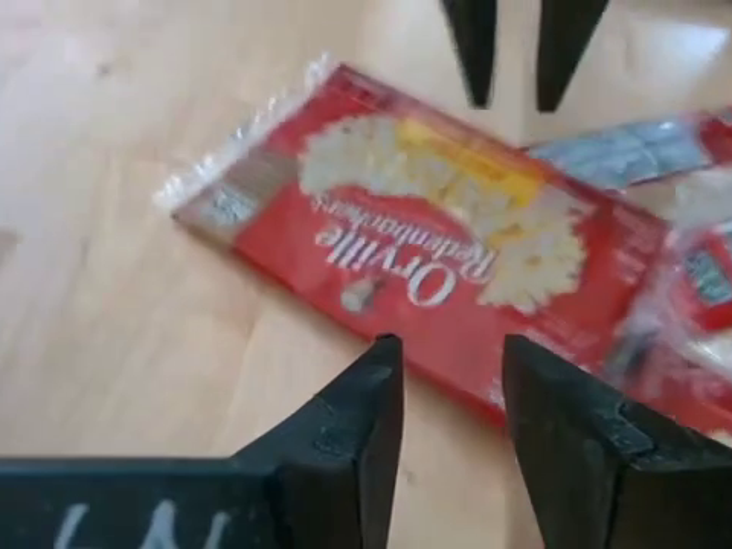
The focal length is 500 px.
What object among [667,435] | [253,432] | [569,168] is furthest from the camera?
[569,168]

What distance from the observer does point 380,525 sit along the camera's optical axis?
77mm

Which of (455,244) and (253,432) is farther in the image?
(455,244)

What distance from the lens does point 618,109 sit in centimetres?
25.0

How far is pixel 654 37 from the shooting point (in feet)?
0.942

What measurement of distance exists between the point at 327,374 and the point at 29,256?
0.117 meters

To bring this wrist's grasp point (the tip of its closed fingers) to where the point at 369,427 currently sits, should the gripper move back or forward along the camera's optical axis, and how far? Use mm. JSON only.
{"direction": "back", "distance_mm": 42}

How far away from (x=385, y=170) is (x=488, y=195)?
0.043 m

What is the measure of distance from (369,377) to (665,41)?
1.040 ft

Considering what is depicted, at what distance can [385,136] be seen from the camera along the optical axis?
21.3 centimetres

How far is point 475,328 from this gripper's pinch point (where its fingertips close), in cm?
6.2

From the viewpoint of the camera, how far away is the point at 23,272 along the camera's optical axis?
7.30 inches

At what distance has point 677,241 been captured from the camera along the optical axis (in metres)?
0.190

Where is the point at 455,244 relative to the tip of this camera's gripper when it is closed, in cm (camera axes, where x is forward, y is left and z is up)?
(7.4, -1.3, 3.1)

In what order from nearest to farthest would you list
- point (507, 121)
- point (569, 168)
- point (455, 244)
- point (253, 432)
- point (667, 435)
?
point (667, 435)
point (253, 432)
point (455, 244)
point (569, 168)
point (507, 121)

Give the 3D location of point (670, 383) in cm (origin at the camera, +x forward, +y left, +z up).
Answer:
(15.6, -10.2, -3.7)

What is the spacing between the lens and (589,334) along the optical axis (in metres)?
0.167

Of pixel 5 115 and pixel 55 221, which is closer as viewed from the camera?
pixel 55 221

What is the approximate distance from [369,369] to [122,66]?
0.226 metres

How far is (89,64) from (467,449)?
9.45 inches

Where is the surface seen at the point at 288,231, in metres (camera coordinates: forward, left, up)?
(0.192, 0.029, 0.017)

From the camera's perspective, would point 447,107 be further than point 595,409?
Yes

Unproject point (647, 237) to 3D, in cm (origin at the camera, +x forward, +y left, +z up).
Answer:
(18.8, -11.3, 1.5)

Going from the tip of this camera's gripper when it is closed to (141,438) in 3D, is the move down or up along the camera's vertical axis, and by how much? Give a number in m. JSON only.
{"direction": "down", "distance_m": 0.030}

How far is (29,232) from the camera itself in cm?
19.4

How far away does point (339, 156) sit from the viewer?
210 mm

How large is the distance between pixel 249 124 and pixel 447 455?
16.5 centimetres
